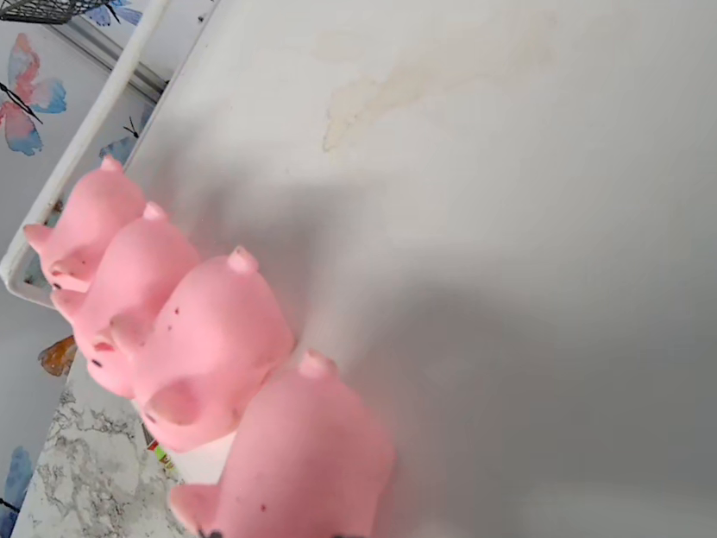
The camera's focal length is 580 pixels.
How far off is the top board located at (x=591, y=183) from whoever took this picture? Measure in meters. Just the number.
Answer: 0.12
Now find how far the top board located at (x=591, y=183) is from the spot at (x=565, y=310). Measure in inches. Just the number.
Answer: 1
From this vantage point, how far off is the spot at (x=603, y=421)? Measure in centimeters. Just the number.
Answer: 11
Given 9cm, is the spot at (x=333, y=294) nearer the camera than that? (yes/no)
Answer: No
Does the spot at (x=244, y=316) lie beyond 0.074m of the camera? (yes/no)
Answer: Yes
